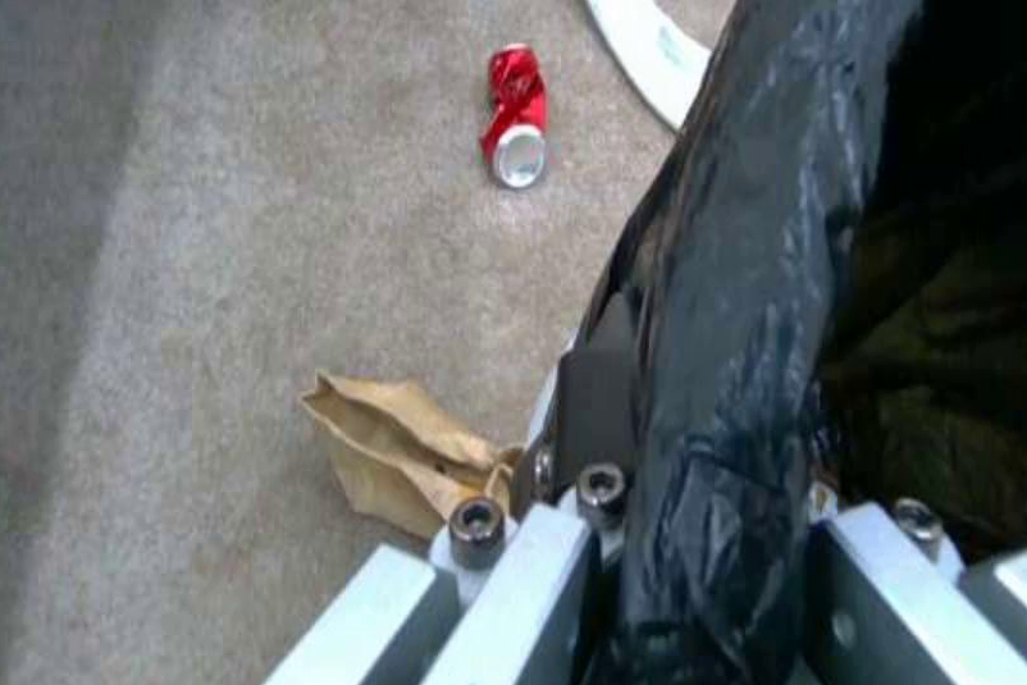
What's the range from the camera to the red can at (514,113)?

About 617 mm from the camera.

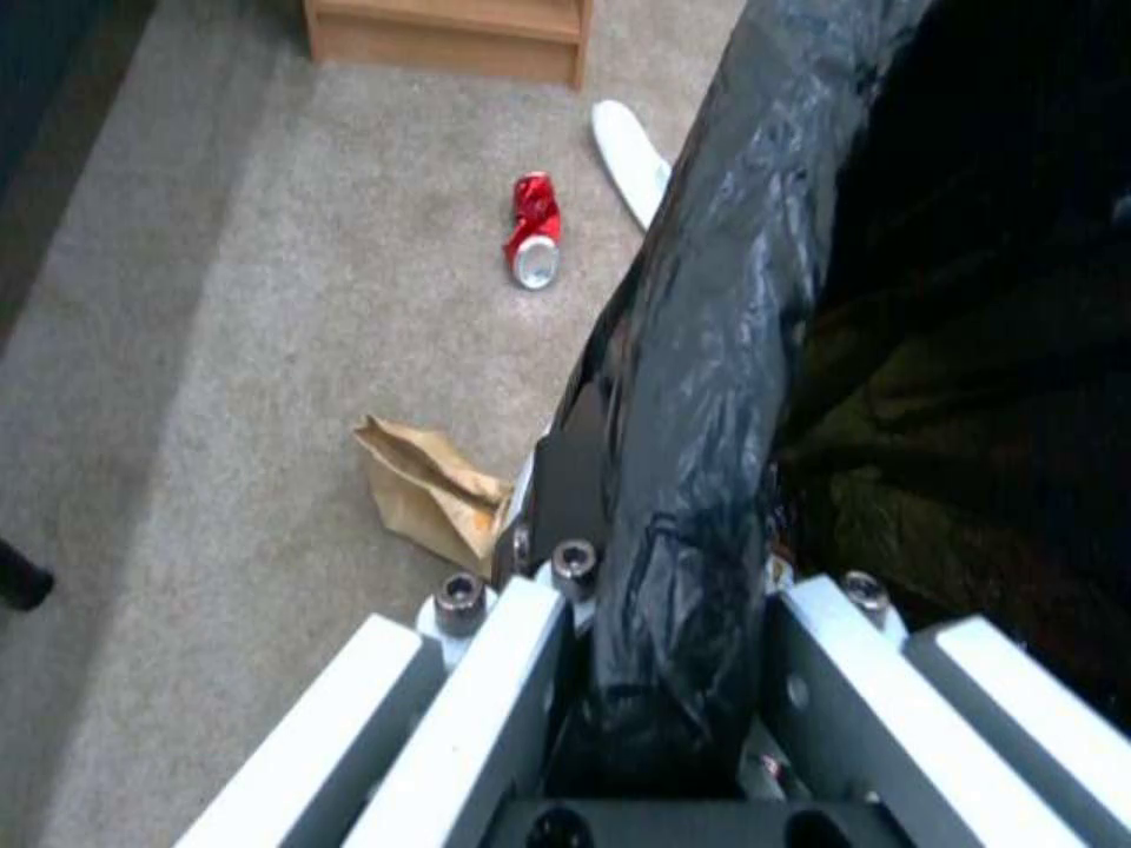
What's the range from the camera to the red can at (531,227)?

About 686 mm from the camera.

